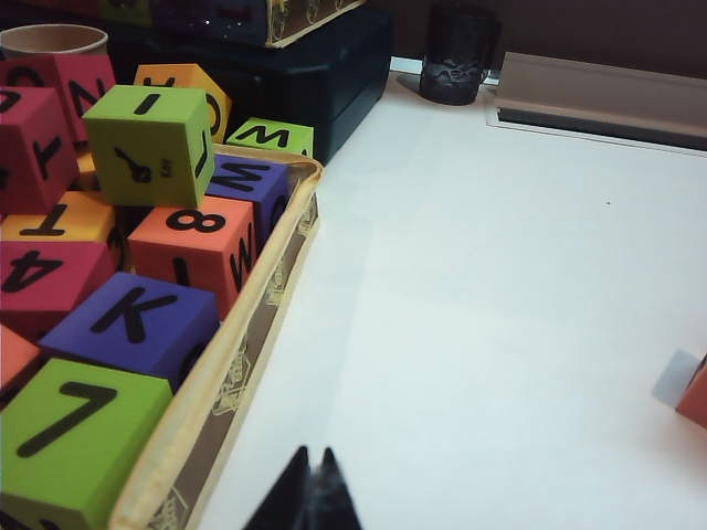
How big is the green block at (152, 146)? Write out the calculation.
Real size ≈ 6.8 cm
Edges: (89, 145), (214, 147)
Size in pixels = sqrt((214 - 89)^2 + (147 - 145)^2) = 125 px
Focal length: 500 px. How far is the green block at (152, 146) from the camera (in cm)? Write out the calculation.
Distance = focal length * real size / size in pixels = 500 * 6.8 / 125 = 27.2 cm
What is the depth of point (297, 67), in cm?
39.1
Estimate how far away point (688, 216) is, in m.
0.44
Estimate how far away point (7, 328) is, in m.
0.20
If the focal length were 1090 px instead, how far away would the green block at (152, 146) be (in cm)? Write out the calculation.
Distance = focal length * real size / size in pixels = 1090 * 6.8 / 125 = 59.3 cm
